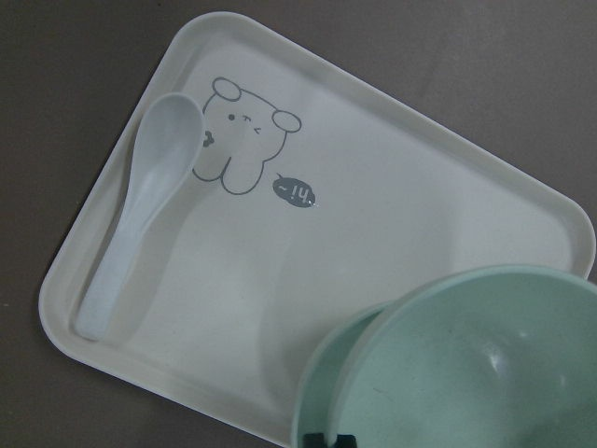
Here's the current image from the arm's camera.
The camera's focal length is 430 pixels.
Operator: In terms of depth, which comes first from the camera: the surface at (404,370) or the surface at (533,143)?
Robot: the surface at (404,370)
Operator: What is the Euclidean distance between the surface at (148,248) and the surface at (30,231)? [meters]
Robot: approx. 0.066 metres
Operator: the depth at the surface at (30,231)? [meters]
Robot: approx. 0.246 metres
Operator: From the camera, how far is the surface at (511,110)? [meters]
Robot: approx. 0.300 metres
